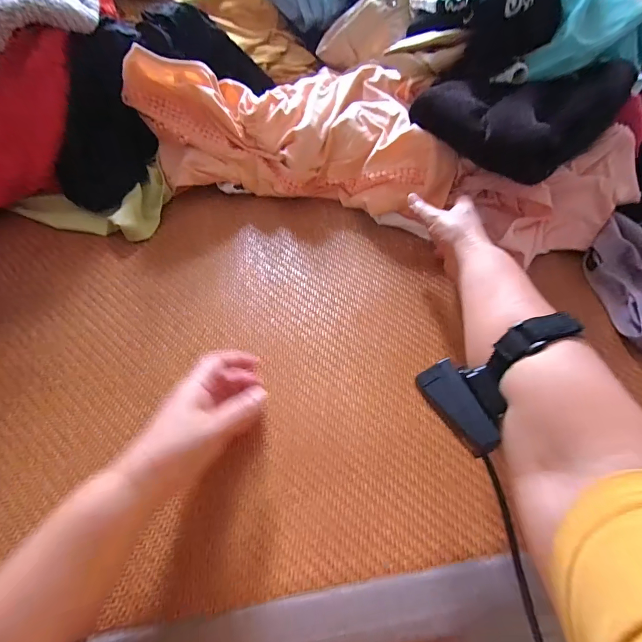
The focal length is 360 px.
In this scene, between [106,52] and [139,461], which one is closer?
[139,461]

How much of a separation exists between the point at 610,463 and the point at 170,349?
37.7 centimetres

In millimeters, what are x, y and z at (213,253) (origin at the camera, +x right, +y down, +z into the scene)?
(-138, -87, 458)

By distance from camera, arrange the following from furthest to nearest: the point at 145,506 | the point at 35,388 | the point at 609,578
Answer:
1. the point at 35,388
2. the point at 145,506
3. the point at 609,578

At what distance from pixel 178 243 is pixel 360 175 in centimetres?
26.1

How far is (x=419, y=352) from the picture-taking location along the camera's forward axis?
0.397 metres

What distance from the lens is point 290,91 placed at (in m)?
0.519

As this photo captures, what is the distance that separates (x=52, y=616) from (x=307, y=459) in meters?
0.197

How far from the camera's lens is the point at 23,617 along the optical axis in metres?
0.186

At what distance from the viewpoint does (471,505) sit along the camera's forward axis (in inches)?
12.55

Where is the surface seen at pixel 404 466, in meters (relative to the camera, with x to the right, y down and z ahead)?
(0.079, 0.136, 0.334)

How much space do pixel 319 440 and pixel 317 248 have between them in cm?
24.8

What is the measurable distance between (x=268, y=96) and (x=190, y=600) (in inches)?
22.47

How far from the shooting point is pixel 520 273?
1.019 feet

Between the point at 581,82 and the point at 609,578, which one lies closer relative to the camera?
the point at 609,578

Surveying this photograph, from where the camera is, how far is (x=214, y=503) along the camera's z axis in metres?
0.309

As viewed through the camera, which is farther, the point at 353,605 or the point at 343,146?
the point at 343,146

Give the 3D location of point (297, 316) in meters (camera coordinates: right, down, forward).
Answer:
(-0.027, -0.005, 0.412)

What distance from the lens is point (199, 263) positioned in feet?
1.465

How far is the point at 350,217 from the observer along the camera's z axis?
50.2 centimetres

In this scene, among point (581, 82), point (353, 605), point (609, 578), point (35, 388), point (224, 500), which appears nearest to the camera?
point (609, 578)

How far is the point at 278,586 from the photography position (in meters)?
0.282
